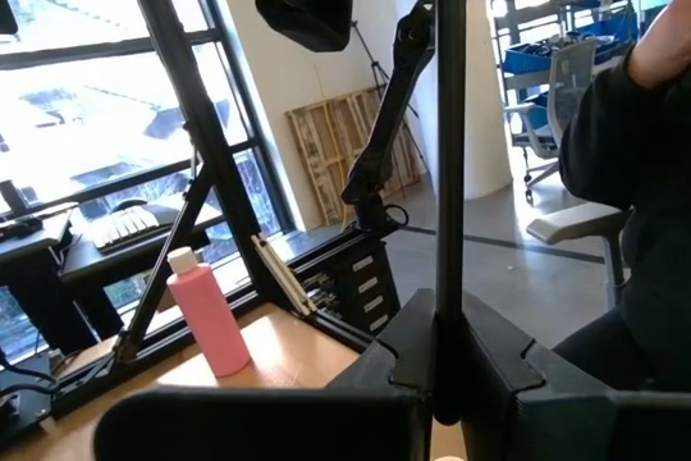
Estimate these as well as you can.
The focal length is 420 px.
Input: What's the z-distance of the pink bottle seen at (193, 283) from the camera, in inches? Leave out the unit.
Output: 18.5
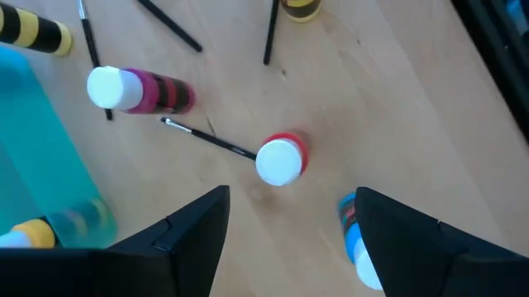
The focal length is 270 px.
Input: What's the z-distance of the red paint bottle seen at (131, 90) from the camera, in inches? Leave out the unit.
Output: 6.9
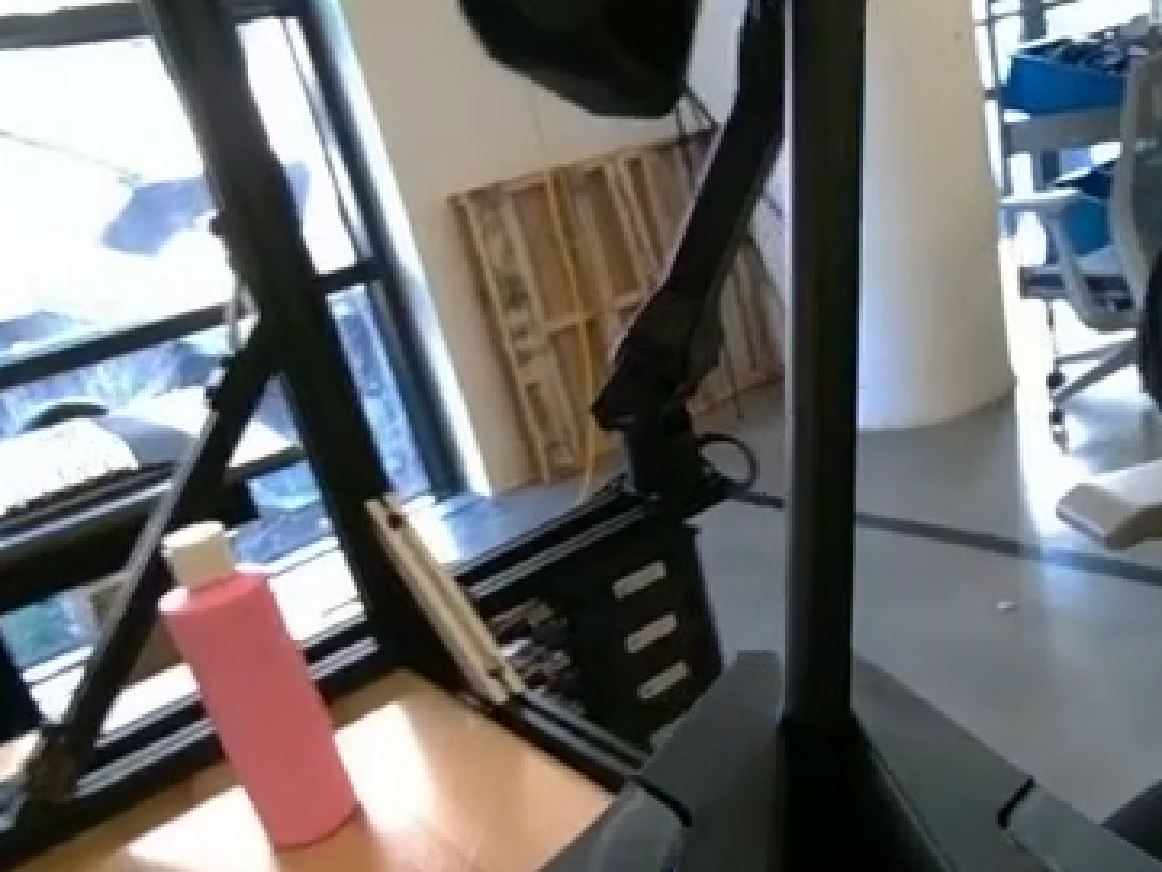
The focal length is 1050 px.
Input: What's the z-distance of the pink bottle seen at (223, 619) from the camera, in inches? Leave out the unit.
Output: 18.7
